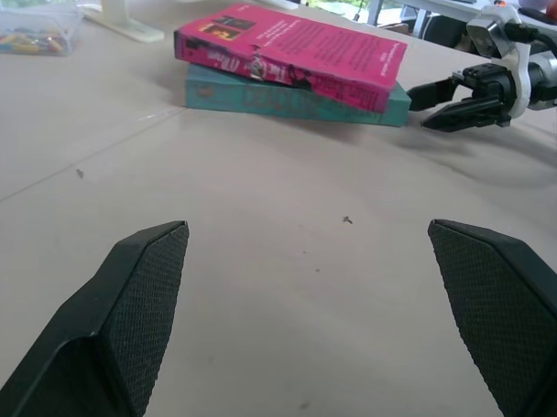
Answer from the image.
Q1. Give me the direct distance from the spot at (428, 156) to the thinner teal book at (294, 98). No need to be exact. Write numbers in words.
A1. fourteen centimetres

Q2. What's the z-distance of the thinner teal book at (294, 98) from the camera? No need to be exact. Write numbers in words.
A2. thirty-six centimetres

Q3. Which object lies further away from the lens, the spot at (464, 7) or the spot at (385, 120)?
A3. the spot at (464, 7)

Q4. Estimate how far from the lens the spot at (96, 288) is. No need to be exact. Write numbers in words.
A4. six centimetres

